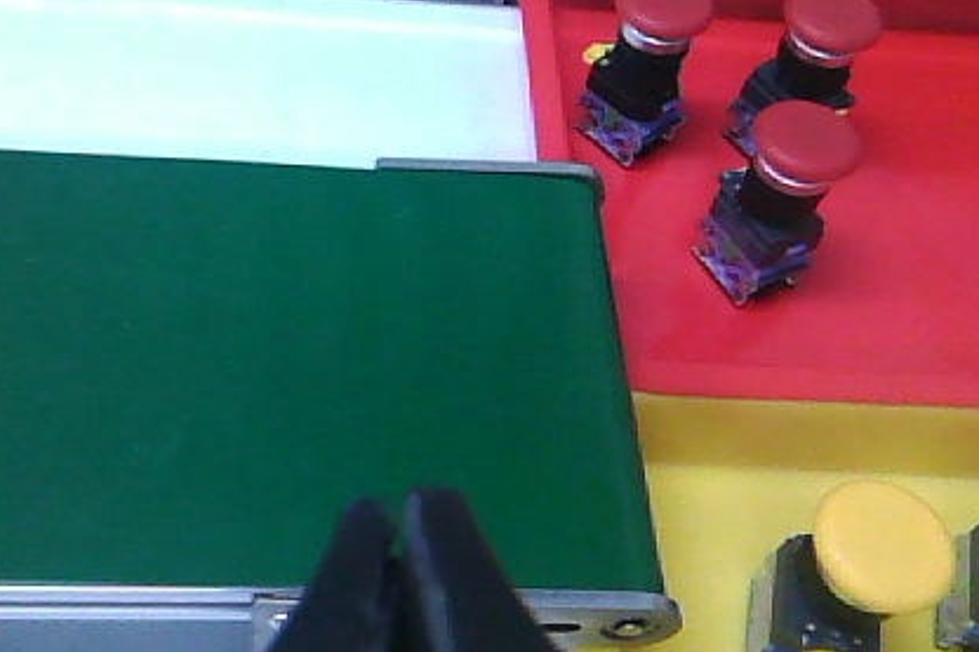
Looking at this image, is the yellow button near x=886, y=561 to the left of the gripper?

Nope.

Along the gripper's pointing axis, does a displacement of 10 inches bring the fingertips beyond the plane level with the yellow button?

Yep.

